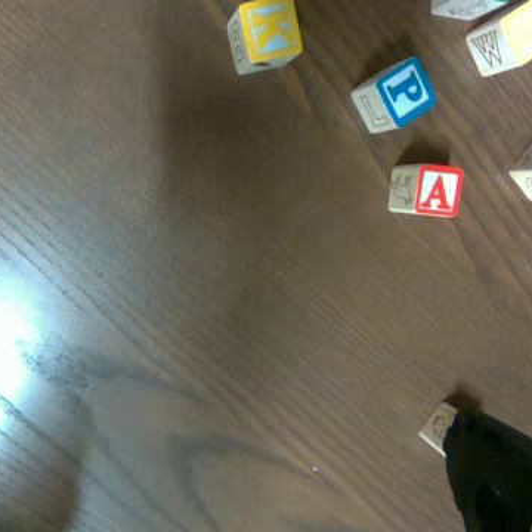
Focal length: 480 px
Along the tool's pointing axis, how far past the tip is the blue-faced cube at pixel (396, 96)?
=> 21.4 centimeters.
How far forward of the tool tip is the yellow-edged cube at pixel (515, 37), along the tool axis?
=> 23.8 centimeters.
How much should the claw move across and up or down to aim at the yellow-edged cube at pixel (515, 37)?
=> 17.9 centimeters to the right and 7.1 centimeters up.
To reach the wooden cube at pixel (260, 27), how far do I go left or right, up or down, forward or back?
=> 2.8 centimeters to the right, 7.5 centimeters up and 21.0 centimeters forward.
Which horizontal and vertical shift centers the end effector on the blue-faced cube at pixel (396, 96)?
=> 10.7 centimeters to the right and 4.0 centimeters up.
